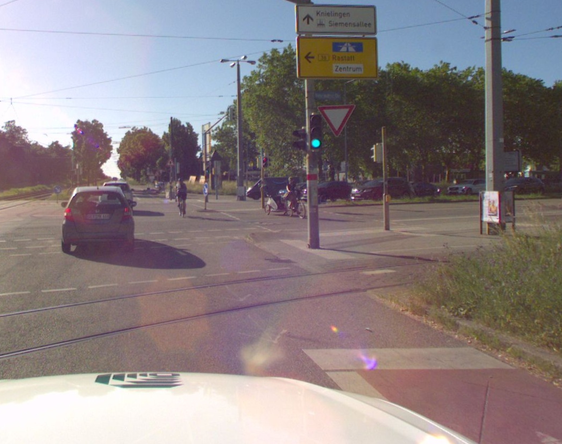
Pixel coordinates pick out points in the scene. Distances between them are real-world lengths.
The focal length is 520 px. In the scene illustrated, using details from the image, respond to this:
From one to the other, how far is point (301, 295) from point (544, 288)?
2702 millimetres

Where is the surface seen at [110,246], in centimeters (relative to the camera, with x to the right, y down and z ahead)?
(-365, 55, 1067)

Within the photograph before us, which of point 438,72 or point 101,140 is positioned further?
point 438,72

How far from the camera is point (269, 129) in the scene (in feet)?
197

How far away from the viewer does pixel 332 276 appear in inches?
374

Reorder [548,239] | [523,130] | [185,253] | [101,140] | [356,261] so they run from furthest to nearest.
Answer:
[523,130]
[101,140]
[185,253]
[356,261]
[548,239]

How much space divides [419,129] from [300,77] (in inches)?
2215

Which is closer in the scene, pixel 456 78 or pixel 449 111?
pixel 449 111

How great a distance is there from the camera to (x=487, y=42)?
16835mm

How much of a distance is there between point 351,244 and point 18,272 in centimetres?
834

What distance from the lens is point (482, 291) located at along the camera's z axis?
599 cm

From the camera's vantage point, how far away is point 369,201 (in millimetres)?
34386

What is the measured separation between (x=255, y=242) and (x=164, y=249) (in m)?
2.87

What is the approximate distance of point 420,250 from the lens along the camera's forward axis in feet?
43.7

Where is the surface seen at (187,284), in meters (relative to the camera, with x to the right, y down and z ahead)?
(-1.50, 0.98, 8.19)

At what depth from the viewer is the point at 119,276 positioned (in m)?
8.61

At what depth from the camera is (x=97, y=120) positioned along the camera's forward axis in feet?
204

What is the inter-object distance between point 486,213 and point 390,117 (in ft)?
172

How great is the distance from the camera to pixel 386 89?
2478 inches

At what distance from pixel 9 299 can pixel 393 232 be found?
12958mm

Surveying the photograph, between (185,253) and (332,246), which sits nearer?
(185,253)

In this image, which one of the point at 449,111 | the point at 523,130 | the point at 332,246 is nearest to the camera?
the point at 332,246

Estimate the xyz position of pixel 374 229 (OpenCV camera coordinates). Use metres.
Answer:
(2.75, 0.18, 18.52)
